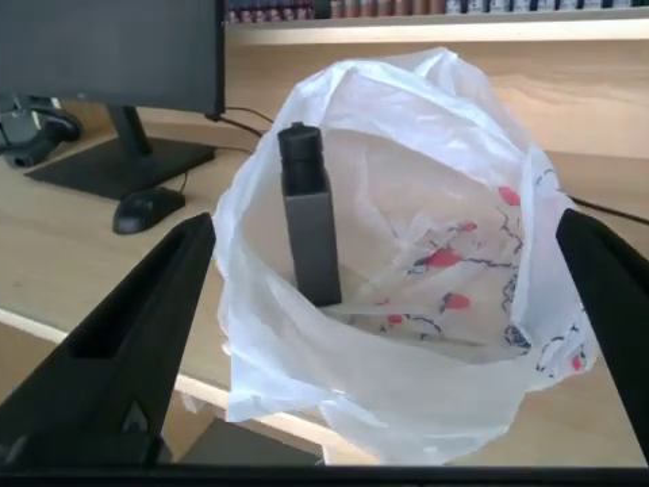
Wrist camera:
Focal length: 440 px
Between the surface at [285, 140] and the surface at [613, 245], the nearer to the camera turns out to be the surface at [613, 245].
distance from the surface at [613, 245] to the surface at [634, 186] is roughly 20 inches
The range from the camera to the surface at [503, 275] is 14 inches.
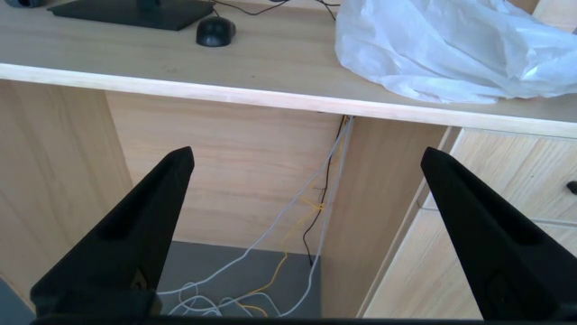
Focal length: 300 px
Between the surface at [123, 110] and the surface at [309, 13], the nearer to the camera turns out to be the surface at [309, 13].
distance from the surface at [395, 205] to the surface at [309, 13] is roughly 17 inches
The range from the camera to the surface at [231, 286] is 42 inches.
